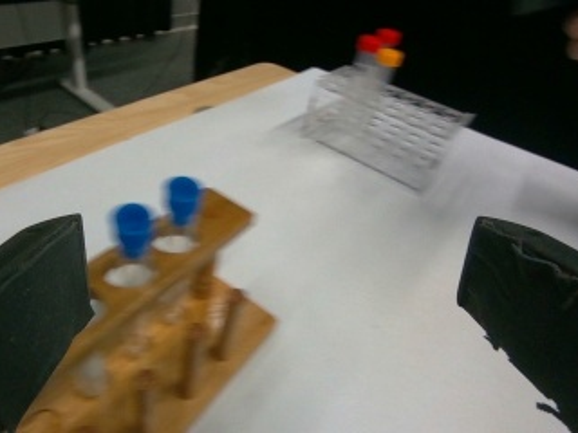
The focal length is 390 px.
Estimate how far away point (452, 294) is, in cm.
31.3
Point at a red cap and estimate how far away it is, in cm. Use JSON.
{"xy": [367, 42], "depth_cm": 39.1}
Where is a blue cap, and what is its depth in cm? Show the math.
Location: (185, 192)
Opposite edges: (185, 177), (185, 224)
Apparent size = 224 − 177 = 47 px
Real size ≈ 2.1 cm
Depth = focal length × real size ÷ apparent size = 390 × 2.1 ÷ 47 = 17.4 cm
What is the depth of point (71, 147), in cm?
43.2
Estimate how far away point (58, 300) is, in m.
0.076
